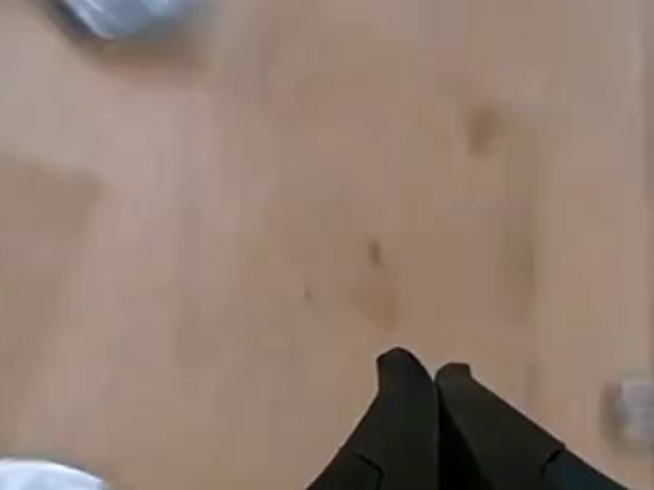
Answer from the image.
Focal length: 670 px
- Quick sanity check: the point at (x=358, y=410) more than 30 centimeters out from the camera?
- no
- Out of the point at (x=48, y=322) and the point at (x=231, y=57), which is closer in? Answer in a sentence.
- The point at (x=48, y=322) is the nearer one.
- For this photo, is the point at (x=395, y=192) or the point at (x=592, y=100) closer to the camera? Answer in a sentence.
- It looks like the point at (x=395, y=192) is nearer.
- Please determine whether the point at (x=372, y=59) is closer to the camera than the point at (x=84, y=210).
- no
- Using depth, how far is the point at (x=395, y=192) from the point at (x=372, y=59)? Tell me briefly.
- 5.6 centimeters or so.
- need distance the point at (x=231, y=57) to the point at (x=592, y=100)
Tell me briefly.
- Looks like 14.6 centimeters.
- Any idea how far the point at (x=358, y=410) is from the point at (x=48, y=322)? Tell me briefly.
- Straight line: 8.7 centimeters.
